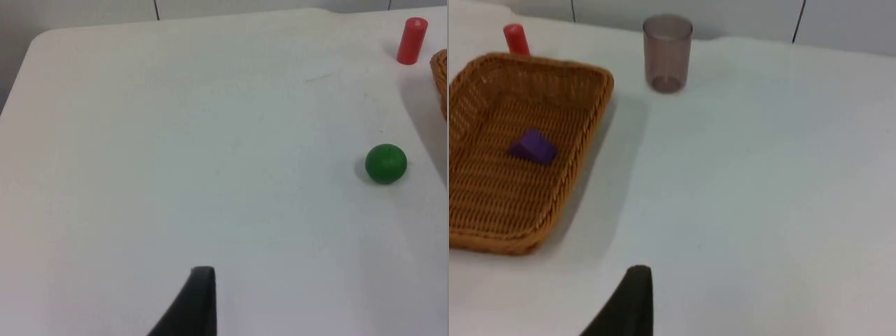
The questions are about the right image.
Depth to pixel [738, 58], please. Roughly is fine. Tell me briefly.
Maybe 73 cm.
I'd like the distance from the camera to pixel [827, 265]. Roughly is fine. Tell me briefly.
Roughly 46 cm.
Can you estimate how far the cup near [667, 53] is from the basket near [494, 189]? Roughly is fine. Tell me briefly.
Best guess: 28 cm.
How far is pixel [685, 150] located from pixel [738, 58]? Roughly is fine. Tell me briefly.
That's roughly 25 cm.
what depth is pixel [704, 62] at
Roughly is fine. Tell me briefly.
That's 71 cm.
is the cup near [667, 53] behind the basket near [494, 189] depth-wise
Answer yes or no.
yes
